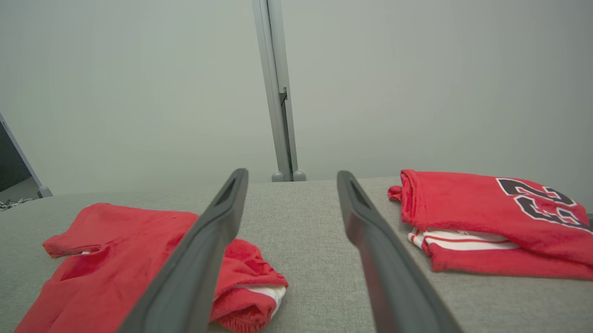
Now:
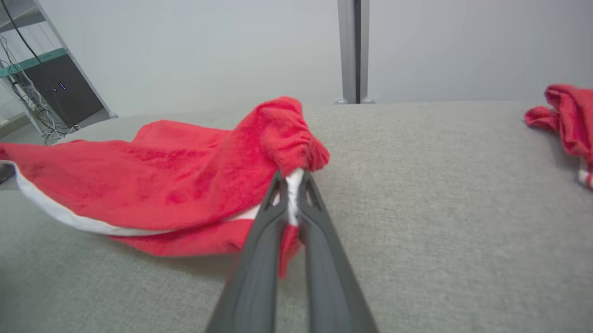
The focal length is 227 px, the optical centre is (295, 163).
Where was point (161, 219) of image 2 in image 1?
[99, 299]
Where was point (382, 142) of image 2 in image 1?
[290, 218]
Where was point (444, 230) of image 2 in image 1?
[317, 285]
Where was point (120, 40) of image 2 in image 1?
[65, 119]
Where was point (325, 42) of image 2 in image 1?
[260, 128]
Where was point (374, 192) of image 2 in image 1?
[276, 260]
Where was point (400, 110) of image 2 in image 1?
[309, 189]
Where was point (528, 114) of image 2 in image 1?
[389, 191]
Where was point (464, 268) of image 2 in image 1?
[325, 312]
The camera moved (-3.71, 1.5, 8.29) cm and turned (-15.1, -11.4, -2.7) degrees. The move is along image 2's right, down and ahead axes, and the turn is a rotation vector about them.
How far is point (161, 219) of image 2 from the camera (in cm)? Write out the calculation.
In image 1: (99, 299)
Lens distortion: too large to triangulate
Estimated depth: about 15.9 cm
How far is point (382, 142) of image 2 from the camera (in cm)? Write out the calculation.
In image 1: (290, 218)
Lens distortion: small
With the camera's turn undone = (290, 218) rotated by (15.1, 11.4, 2.7) degrees = (334, 158)
Parallax in x = 334 - 382 = -48 px
Pixels from centre = 334 - 295 = 39 px
Depth = (focal length * move right - pixels from centre * move ahead) / parallax = (227 * (-3.71) - 39 * 8.29) / (-48) = (-842.17 - 323.31) / (-48) = -1165.48 / (-48) = 24.3 cm
